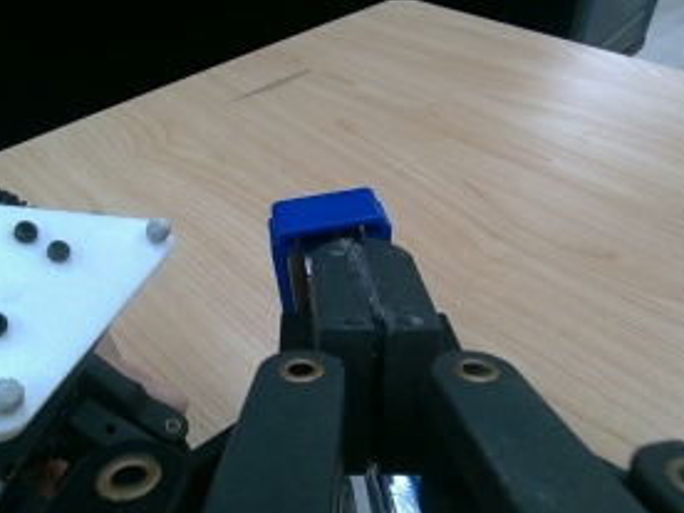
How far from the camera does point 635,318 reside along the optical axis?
25.8cm

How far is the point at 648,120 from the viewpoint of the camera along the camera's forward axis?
38.7 centimetres

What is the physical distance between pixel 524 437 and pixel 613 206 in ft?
0.968

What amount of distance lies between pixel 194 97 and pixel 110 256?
37.4 cm

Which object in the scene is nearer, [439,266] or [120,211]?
[439,266]

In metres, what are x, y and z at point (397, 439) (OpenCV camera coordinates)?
(0.008, 0.028, 0.082)

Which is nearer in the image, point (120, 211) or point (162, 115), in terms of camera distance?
point (120, 211)

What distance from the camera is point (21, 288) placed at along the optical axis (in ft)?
0.304

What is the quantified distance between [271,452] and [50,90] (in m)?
0.714

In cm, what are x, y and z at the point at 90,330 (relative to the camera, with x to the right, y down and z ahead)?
(-4.6, 1.4, 9.5)

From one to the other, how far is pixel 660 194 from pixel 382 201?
0.162 m

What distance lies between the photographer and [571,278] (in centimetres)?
27.8

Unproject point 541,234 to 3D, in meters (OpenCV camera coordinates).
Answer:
(0.110, -0.012, 0.304)

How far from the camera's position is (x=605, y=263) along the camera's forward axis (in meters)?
0.285

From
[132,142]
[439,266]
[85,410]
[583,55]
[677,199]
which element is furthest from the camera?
[583,55]

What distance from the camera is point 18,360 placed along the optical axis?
0.084 m

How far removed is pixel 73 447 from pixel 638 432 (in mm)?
204

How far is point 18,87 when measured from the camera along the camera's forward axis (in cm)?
61.0

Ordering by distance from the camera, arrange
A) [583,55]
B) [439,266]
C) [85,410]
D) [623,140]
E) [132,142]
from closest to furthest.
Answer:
[85,410], [439,266], [623,140], [132,142], [583,55]

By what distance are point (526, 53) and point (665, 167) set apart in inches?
7.36

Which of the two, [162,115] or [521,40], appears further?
[521,40]

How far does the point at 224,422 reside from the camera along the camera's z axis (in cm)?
22.4

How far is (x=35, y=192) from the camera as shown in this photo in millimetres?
357
